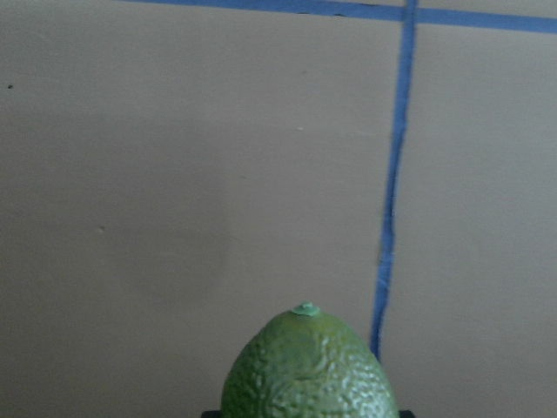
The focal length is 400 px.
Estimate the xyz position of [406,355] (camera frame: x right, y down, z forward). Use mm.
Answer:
(90, 101, 283)

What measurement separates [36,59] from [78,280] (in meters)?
0.15

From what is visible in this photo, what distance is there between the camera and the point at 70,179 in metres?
0.28

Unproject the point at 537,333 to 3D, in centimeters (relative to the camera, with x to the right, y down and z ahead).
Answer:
(18.1, 8.5, 28.2)

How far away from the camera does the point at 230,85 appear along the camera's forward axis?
276mm

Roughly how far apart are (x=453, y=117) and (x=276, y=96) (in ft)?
0.40

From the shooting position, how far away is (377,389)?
0.416 feet

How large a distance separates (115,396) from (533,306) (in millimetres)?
301

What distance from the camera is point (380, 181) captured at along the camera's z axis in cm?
27.8

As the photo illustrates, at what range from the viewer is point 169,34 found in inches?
10.81

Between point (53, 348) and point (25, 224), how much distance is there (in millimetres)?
90

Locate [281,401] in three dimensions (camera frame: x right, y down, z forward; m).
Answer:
(0.001, 0.056, 0.120)

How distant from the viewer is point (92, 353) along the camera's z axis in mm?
285

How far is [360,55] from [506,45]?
0.324 ft

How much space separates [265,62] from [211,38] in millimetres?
40

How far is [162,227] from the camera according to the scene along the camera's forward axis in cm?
28.1

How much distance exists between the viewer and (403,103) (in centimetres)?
27.6

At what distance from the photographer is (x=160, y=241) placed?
0.922 ft
